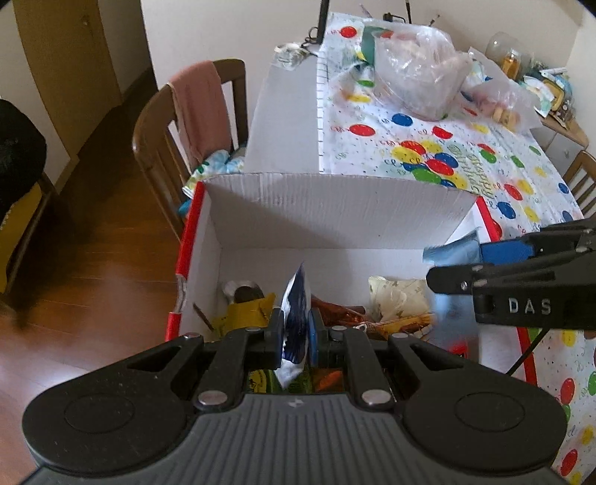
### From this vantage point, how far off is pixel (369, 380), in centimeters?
6.6 centimeters

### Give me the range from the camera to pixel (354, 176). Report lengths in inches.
9.2 inches

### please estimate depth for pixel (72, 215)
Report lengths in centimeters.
124.3 centimeters

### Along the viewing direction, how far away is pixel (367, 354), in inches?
3.1 inches

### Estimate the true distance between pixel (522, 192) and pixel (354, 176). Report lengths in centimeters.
44.2 centimeters

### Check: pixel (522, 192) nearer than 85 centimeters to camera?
yes

